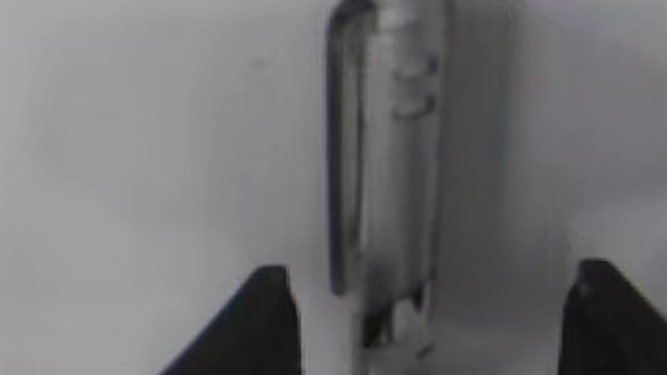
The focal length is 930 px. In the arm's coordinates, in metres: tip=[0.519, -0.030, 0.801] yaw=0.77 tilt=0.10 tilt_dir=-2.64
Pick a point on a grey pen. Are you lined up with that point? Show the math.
Grey pen: at (389, 27)
Where the gripper would land: (428, 273)
Gap right in the image ≈ -0.005 m
Gap up in the image ≈ 0.035 m
Image right, in the arm's axes = (cos(yaw), sin(yaw)) = (cos(0.77), sin(0.77)) = (0.718, 0.696)
Image up, in the arm's axes = (-sin(yaw), cos(yaw)) = (-0.696, 0.718)
Move = gap right × image right + gap up × image up = -0.005 × (0.718, 0.696) + 0.035 × (-0.696, 0.718) = (-0.028, 0.022) m
Goal = tip + move = (0.519, -0.030) + (-0.028, 0.022) = (0.491, -0.008) m
Length of the move = √((-0.028)² + 0.022²) = 0.036 m
Lined up (within 0.02 m)? 0.036 ≥ 0.02, so no
